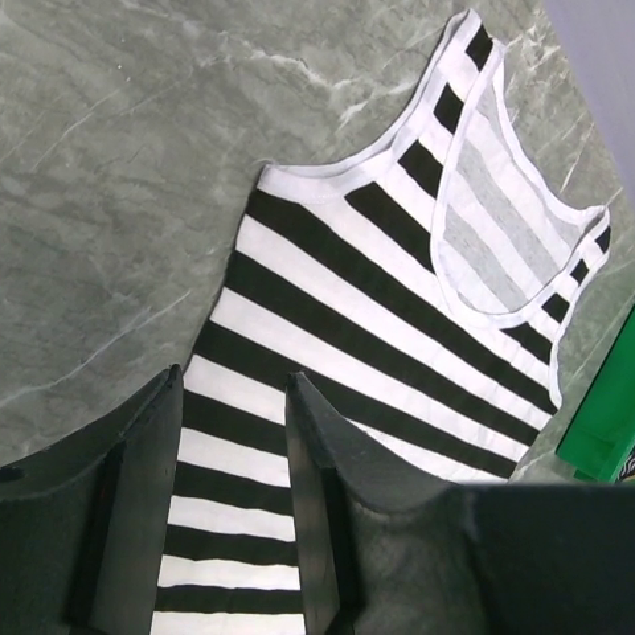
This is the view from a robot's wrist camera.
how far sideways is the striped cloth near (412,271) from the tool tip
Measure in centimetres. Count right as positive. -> 11.0
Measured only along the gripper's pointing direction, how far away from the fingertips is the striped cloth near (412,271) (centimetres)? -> 16.6
